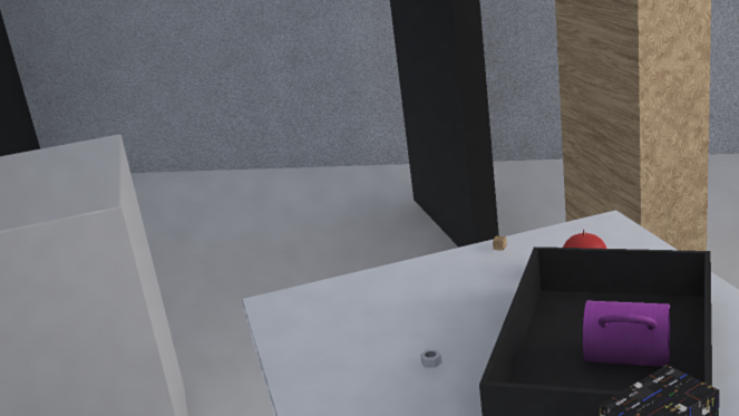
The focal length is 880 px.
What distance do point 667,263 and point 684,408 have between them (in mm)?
536

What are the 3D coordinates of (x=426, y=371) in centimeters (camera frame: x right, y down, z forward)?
(7.8, 22.6, 120.4)

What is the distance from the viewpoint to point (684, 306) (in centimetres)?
126.6

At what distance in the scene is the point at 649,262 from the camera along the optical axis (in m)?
1.291

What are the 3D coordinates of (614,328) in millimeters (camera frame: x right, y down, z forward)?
(315, 155, 1112)

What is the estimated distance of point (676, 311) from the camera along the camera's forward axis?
4.117 feet

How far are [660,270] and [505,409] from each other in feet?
1.329

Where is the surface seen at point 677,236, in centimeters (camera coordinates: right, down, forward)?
(87.3, 8.2, 245.4)

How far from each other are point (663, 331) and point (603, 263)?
23.8 centimetres

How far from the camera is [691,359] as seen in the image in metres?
1.138

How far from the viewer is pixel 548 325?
4.163 ft

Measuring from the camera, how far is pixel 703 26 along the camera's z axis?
225.4 cm

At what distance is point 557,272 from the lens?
134.8 centimetres

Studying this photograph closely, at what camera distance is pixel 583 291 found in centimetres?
134.6

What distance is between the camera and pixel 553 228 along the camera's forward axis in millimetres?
1588
